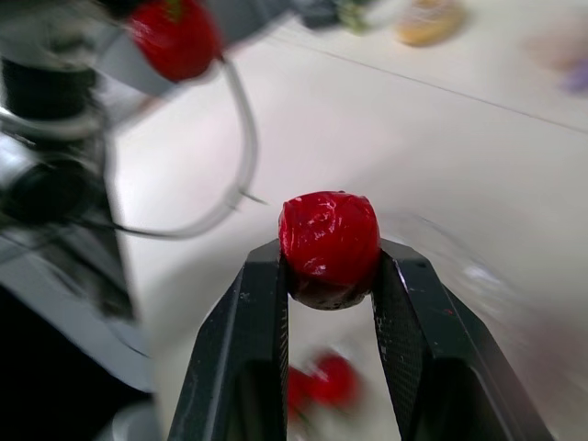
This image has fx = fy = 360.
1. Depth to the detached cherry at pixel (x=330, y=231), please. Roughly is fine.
About 8 centimeters
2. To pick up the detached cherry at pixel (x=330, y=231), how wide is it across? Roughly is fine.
About 2 centimeters
